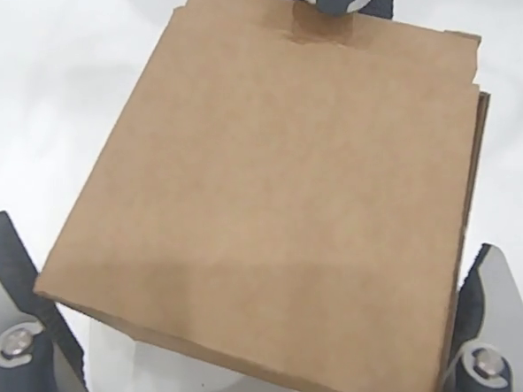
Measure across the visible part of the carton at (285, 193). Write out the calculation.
Actual span ≈ 8.2 cm
Endpoints: (100, 154), (464, 231)
Apparent span = √((464 − 100)² + (231 − 154)²) = 372 px
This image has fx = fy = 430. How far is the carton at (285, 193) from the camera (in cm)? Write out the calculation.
Depth = focal length × actual span / apparent span = 430 × 8.2 / 372 = 9.5 cm
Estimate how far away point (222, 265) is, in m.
0.084
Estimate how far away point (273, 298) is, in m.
0.082
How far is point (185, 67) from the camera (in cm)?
11.0
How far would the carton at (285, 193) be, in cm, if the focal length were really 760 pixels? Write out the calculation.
Depth = focal length × actual span / apparent span = 760 × 8.2 / 372 = 16.8 cm
